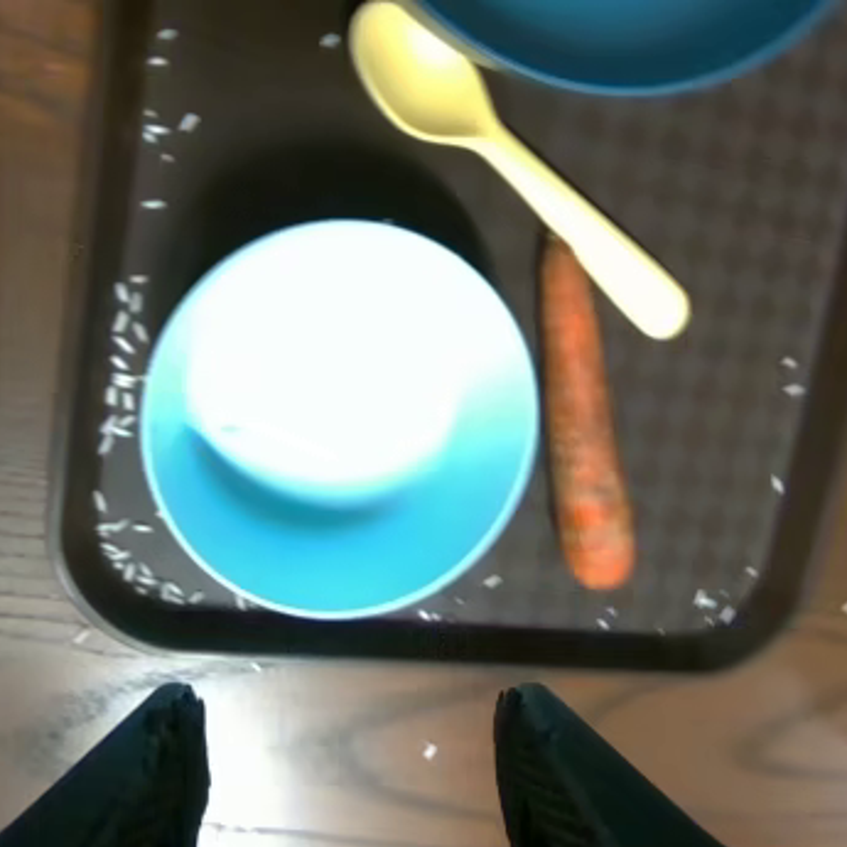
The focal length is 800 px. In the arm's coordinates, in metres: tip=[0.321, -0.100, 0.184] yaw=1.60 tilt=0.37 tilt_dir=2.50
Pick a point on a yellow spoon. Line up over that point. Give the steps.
Yellow spoon: pixel (423, 82)
Spot straight below the gripper: (215, 451)
Offset right in the image ≈ 0.069 m
Offset up in the image ≈ 0.121 m
Image right, in the arm's axes = (cos(yaw), sin(yaw)) = (cos(1.60), sin(1.60)) = (-0.029, 1.000)
Image up, in the arm's axes = (-sin(yaw), cos(yaw)) = (-1.000, -0.029)
Move = offset right · image right + offset up · image up = 0.069 · (-0.029, 1.000) + 0.121 · (-1.000, -0.029) = (-0.123, 0.065) m
Target = tip + move = (0.321, -0.100) + (-0.123, 0.065) = (0.198, -0.035) m
Distance to move = √((-0.123)² + 0.065²) = 0.139 m
Lined up before the move (within 0.02 m)? 0.139 ≥ 0.02, so no
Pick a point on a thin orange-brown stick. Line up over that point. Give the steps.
Thin orange-brown stick: pixel (587, 467)
Spot straight below the gripper: (215, 451)
Offset right in the image ≈ 0.130 m
Offset up in the image ≈ -0.007 m
Image right, in the arm's axes = (cos(yaw), sin(yaw)) = (cos(1.60), sin(1.60)) = (-0.029, 1.000)
Image up, in the arm's axes = (-sin(yaw), cos(yaw)) = (-1.000, -0.029)
Move = offset right · image right + offset up · image up = 0.130 · (-0.029, 1.000) + (-0.007) · (-1.000, -0.029) = (0.003, 0.130) m
Target = tip + move = (0.321, -0.100) + (0.003, 0.130) = (0.324, 0.030) m
Distance to move = √(0.003² + 0.130²) = 0.130 m
Lined up before the move (within 0.02 m)? 0.130 ≥ 0.02, so no
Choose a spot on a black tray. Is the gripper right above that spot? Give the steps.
Black tray: pixel (236, 126)
Spot straight below the gripper: (215, 451)
Offset right in the image ≈ 0.009 m
Offset up in the image ≈ 0.107 m
Image right, in the arm's axes = (cos(yaw), sin(yaw)) = (cos(1.60), sin(1.60)) = (-0.029, 1.000)
Image up, in the arm's axes = (-sin(yaw), cos(yaw)) = (-1.000, -0.029)
Move = offset right · image right + offset up · image up = 0.009 · (-0.029, 1.000) + 0.107 · (-1.000, -0.029) = (-0.107, 0.006) m
Target = tip + move = (0.321, -0.100) + (-0.107, 0.006) = (0.214, -0.094) m
Distance to move = √((-0.107)² + 0.006²) = 0.107 m
Lined up (within 0.02 m)? 0.107 ≥ 0.02, so no
